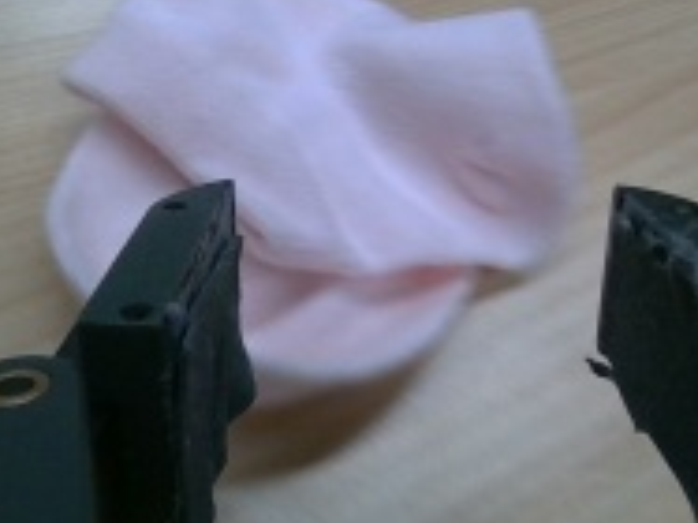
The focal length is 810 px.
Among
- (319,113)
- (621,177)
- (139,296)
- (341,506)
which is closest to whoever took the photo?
(139,296)

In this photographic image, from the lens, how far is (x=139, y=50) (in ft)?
0.494

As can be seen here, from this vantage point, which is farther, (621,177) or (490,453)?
(621,177)

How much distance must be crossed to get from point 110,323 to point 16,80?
111 millimetres

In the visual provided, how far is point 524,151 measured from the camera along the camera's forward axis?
0.482 ft

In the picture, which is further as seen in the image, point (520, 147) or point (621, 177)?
point (621, 177)

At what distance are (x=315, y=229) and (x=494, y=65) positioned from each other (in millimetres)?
46

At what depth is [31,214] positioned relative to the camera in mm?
147

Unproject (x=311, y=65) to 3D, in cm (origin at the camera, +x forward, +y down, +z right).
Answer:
(16.0, -3.9, -0.8)

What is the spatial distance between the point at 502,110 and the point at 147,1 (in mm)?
72

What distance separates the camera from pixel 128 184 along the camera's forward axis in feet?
0.482

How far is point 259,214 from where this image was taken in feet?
0.449

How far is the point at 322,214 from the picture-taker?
13.9cm

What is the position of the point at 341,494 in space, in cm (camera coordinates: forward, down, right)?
(12.8, 3.7, -0.1)

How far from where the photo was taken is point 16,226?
0.477 ft

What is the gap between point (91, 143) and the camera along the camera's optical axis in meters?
0.149

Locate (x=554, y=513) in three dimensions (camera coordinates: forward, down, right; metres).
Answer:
(0.132, 0.041, 0.033)

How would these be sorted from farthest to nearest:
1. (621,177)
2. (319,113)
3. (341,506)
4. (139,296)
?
1. (621,177)
2. (319,113)
3. (341,506)
4. (139,296)

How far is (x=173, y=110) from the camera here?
0.482 feet

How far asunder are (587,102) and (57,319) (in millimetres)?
124

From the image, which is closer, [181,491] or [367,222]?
[181,491]

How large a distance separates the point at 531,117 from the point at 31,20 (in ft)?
0.358
